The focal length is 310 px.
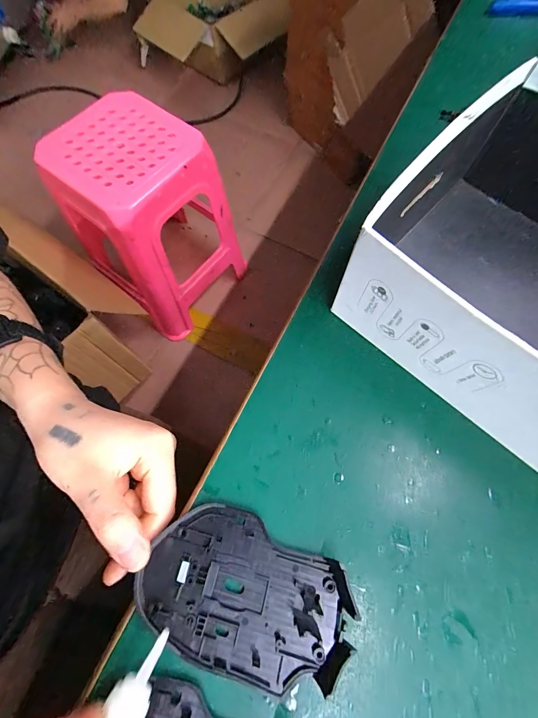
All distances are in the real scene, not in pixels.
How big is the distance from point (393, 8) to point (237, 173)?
0.796 m

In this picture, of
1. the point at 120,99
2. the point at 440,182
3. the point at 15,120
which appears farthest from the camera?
the point at 15,120

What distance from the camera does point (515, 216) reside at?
0.264 m

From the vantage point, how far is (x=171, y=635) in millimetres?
166

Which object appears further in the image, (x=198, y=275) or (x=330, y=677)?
(x=198, y=275)

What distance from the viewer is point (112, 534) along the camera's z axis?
0.163 meters

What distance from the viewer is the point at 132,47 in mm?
1413

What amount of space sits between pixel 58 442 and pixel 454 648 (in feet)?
0.813

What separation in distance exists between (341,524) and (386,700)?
0.081 meters

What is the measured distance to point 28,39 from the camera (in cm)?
133.2

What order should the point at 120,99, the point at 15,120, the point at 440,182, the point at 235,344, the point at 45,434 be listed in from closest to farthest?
the point at 45,434 < the point at 440,182 < the point at 120,99 < the point at 235,344 < the point at 15,120

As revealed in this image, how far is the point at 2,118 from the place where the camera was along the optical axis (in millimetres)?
1346

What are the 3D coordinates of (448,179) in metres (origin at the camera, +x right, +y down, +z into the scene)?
(0.142, -0.142, 0.246)

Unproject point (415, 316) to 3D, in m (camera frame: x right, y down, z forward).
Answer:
(0.079, -0.023, 0.168)

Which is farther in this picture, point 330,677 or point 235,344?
point 235,344

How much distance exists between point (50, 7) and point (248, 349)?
1761 mm

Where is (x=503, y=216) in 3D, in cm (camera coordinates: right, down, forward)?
(19.8, -12.1, 26.4)

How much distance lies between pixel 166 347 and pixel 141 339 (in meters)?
0.087

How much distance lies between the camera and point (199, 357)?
1.031m

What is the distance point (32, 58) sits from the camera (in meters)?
1.349

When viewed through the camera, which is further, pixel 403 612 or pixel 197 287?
pixel 197 287

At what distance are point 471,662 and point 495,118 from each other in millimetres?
340

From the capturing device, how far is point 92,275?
2.494 ft
